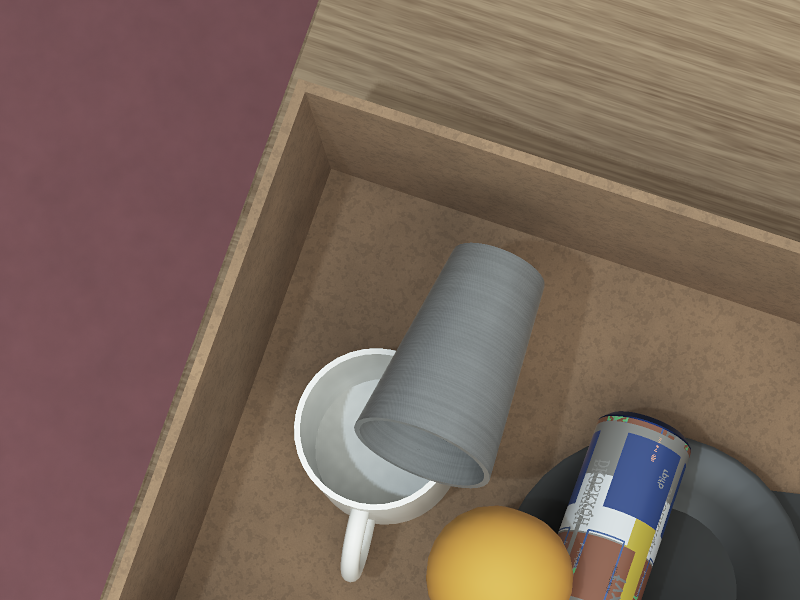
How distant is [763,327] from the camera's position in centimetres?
126.4

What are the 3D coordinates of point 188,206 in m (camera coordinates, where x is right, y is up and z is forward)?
(-0.207, 0.091, 2.171)

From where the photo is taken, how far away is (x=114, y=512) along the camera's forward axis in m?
2.121

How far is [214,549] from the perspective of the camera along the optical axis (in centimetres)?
125.7

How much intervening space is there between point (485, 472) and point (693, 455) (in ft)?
0.561

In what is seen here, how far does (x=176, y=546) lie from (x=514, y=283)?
23.8 cm

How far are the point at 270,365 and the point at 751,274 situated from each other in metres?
0.282

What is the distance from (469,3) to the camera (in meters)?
1.309

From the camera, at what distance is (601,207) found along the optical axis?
3.778 ft

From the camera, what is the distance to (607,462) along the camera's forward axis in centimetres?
118.0

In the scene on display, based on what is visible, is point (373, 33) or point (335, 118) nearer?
point (335, 118)

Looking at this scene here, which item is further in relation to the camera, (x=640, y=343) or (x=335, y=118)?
(x=640, y=343)

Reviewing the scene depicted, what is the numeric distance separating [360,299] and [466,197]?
0.091m

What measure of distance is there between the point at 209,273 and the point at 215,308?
105.2cm

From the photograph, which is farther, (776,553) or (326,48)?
(326,48)

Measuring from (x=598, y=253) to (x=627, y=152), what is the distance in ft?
0.217

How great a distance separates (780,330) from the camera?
1.263 m

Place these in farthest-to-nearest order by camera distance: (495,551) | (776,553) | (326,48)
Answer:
(326,48) > (776,553) > (495,551)

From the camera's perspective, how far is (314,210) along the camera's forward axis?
4.209ft

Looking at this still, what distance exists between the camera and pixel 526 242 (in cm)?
127.9

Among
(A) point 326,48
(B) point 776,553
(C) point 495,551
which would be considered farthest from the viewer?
(A) point 326,48

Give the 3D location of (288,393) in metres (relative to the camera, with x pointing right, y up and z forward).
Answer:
(-0.064, -0.054, 1.270)

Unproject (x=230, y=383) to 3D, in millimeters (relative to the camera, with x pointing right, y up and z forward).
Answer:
(-91, -45, 1197)
